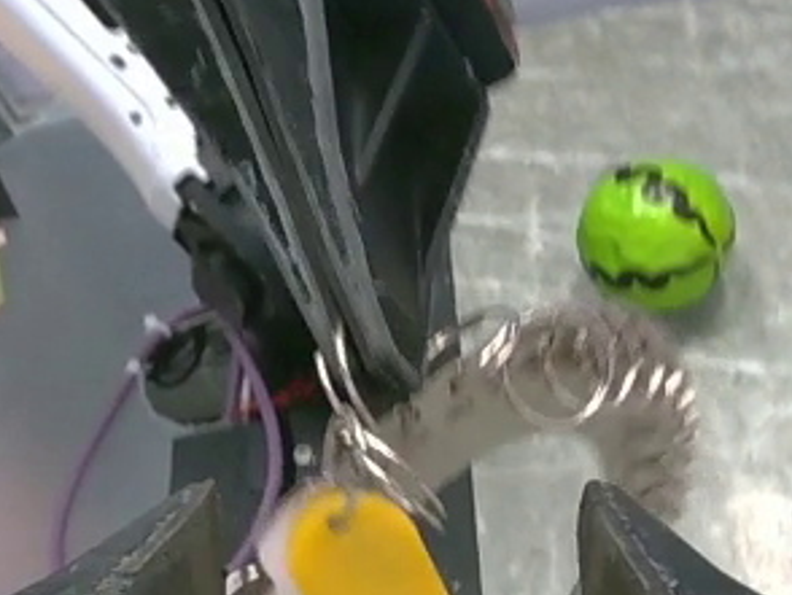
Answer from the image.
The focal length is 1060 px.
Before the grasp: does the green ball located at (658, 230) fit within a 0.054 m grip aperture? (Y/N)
N
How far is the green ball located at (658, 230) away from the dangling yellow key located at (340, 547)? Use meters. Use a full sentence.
Taking depth into account, the green ball located at (658, 230) and the dangling yellow key located at (340, 547) are 0.387 m apart.
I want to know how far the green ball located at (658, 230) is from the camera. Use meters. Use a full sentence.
From the look of it, the green ball located at (658, 230) is 0.531 m from the camera.
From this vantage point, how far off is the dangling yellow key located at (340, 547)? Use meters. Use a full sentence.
From the look of it, the dangling yellow key located at (340, 547) is 0.180 m from the camera.
